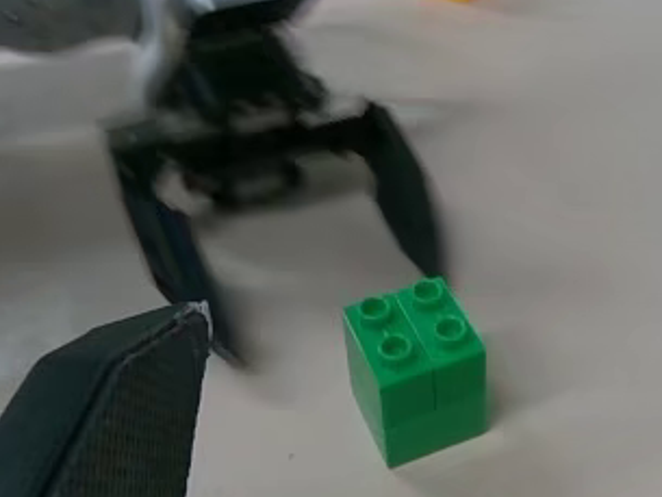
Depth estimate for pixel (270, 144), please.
~31.1 centimeters

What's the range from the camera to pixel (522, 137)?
~34.7 centimeters

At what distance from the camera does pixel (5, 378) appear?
~28.5 centimeters

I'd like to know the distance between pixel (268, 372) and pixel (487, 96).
~17.1 centimeters

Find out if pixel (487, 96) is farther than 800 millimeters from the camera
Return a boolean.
false

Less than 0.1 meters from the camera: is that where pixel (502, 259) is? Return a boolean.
false

